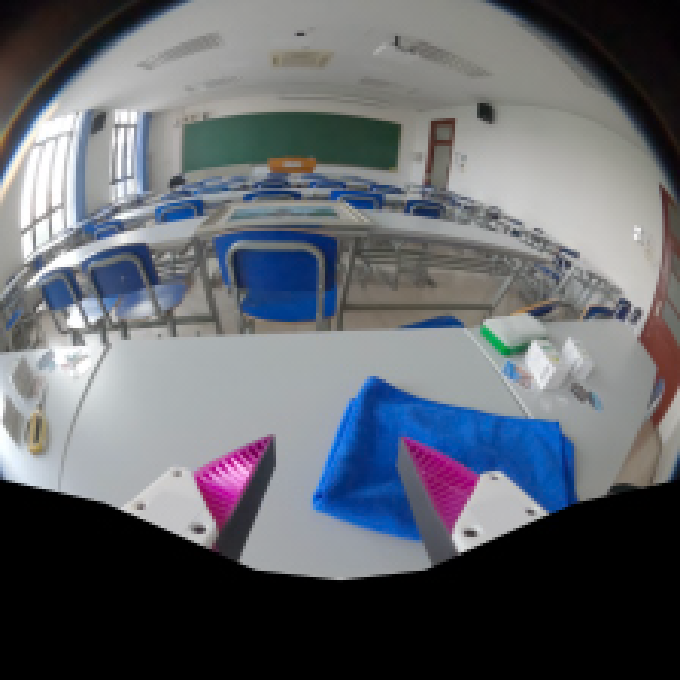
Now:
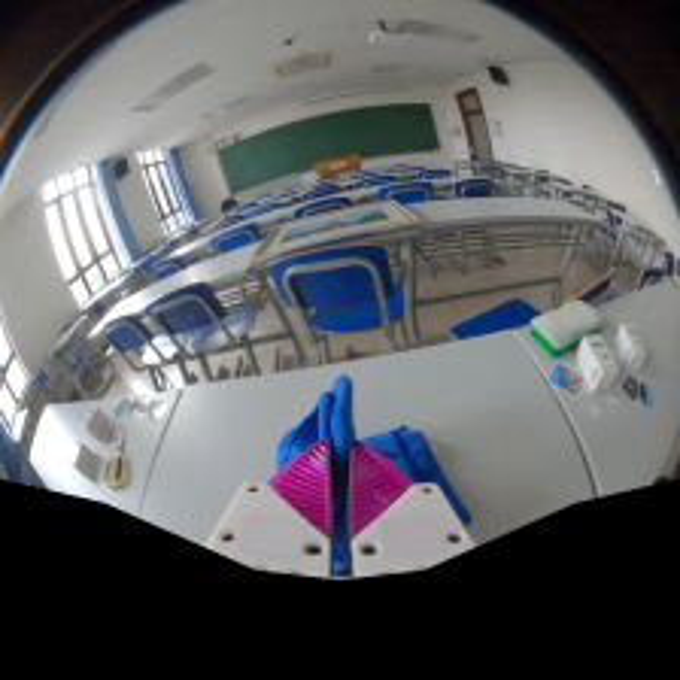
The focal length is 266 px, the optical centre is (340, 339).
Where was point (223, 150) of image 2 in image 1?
[190, 125]
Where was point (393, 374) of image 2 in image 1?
[348, 350]
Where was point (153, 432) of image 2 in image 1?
[74, 391]
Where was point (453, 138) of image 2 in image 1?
[413, 162]
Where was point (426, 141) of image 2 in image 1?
[384, 159]
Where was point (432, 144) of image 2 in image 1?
[389, 163]
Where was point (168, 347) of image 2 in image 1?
[94, 311]
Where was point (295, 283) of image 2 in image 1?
[237, 260]
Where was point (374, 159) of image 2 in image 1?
[329, 166]
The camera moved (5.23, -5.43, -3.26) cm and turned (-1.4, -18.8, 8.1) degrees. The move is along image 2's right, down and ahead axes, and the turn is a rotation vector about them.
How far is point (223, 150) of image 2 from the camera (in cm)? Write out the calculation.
Same point in image 1: (190, 125)
Lens distortion: too large to triangulate
Depth by eye ~ 481.8 cm
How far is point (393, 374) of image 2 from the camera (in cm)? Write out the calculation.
Same point in image 1: (348, 350)
Lens distortion: small
With the camera's turn undone = (348, 350) rotated by (1.4, 18.8, -8.1) degrees = (440, 336)
Shift in x = 440 - 393 = 47 px
Pixels from centre = 440 - 340 = 100 px
Depth = (focal length * move right - pixels from centre * move ahead) / shift = (266 * 5.23 - 100 * (-3.26)) / 47 = (1391.18 - (-326)) / 47 = 1717.18 / 47 = 36.5 cm
